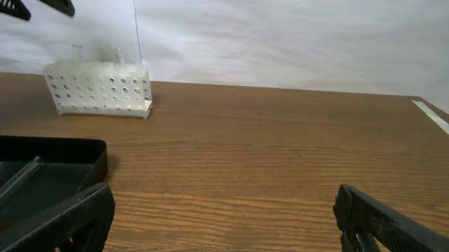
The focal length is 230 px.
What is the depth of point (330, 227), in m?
0.280
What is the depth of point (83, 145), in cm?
32.8
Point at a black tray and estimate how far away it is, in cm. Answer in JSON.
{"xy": [74, 169], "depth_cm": 33.3}
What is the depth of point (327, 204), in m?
0.309
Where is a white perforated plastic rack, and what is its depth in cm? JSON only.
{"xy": [95, 87], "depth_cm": 43.2}
